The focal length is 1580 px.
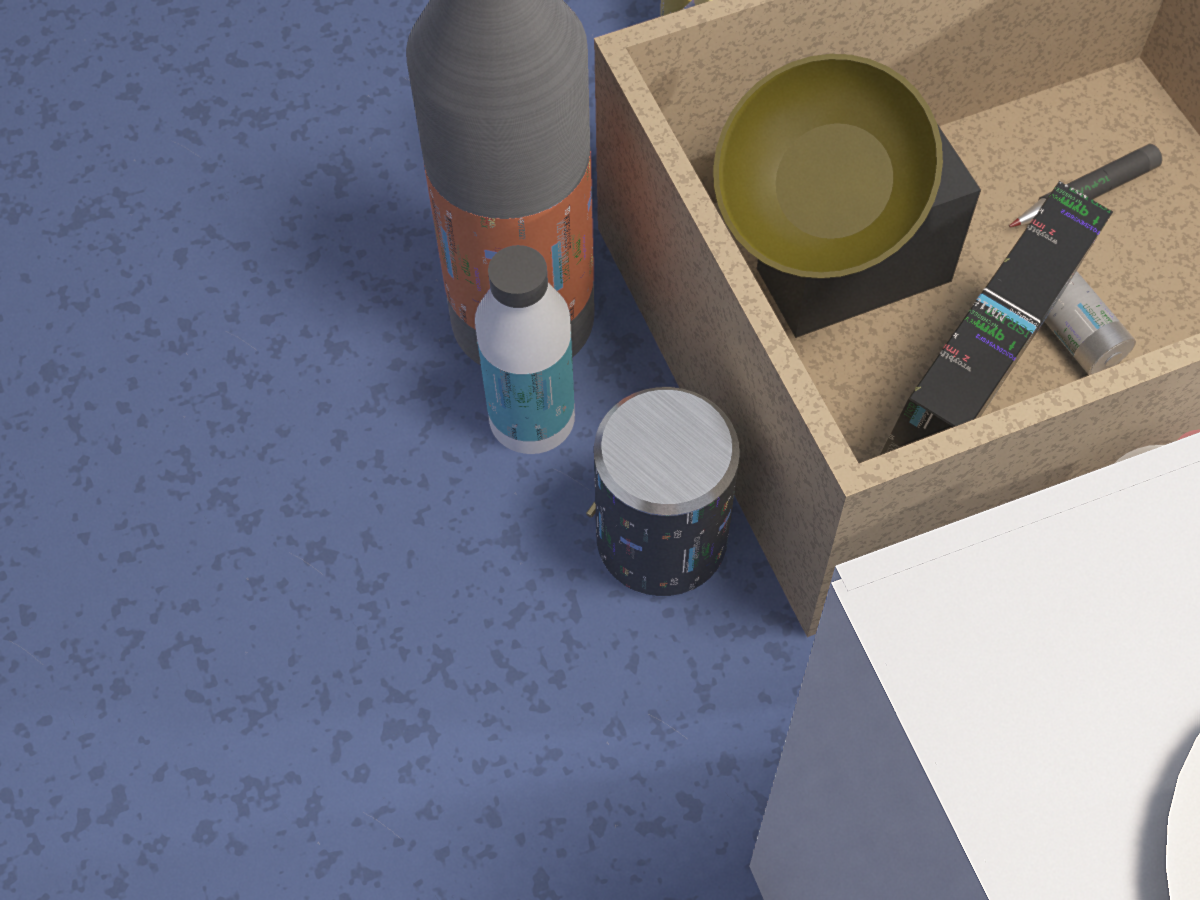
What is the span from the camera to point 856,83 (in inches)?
33.96

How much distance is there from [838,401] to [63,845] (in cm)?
49.2

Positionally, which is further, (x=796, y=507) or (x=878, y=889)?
(x=796, y=507)

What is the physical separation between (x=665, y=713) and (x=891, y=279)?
0.966 ft

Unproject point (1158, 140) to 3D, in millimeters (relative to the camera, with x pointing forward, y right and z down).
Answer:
(1026, 362, -201)

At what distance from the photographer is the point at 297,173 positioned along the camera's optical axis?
3.360 ft

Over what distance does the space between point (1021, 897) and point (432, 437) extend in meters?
0.545

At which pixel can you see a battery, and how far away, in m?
(1089, 328), 0.920 m

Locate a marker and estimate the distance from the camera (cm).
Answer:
[1105, 177], 99.2 cm

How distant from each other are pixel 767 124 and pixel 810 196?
0.047 m

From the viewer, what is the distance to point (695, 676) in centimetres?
85.7

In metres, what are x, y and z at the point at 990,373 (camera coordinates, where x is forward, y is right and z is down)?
(0.805, 0.199, -0.039)

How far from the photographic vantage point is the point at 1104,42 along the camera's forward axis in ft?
3.371

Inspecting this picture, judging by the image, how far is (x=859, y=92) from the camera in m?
0.866

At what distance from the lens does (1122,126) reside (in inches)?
40.61

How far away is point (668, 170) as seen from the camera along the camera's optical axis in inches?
31.80

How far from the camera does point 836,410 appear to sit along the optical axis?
93.2 centimetres

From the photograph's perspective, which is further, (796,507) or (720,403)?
(720,403)
